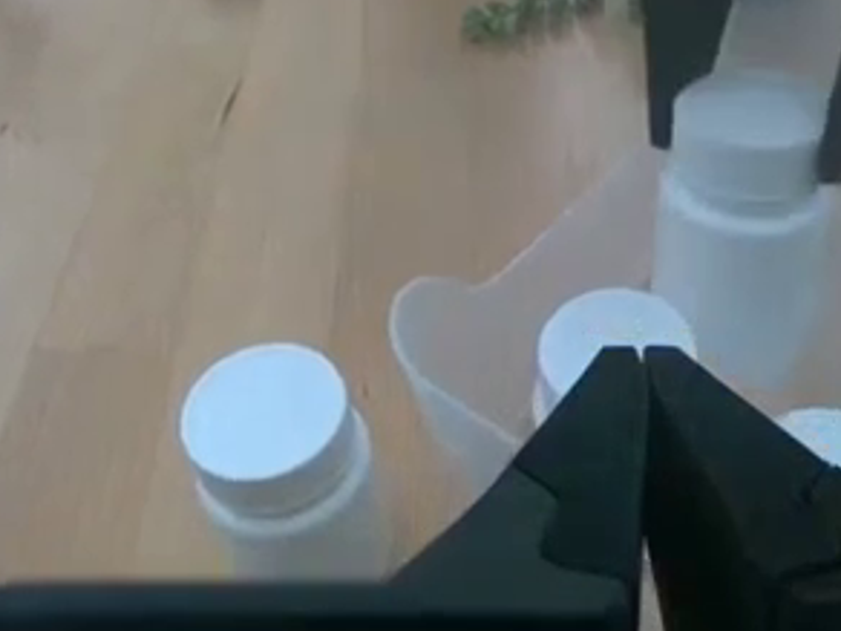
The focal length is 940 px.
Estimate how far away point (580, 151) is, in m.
0.369
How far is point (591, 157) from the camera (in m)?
0.367
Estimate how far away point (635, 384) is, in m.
0.094
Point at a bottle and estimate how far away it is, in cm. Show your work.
Pixel: (275, 430)
Edges: (197, 483), (373, 452)
Apparent span = √((373 − 197)² + (483 − 452)²) = 179 px
Physical span ≈ 3.9 cm
Distance from the camera = focal length × physical span / apparent span = 940 × 3.9 / 179 = 20.5 cm
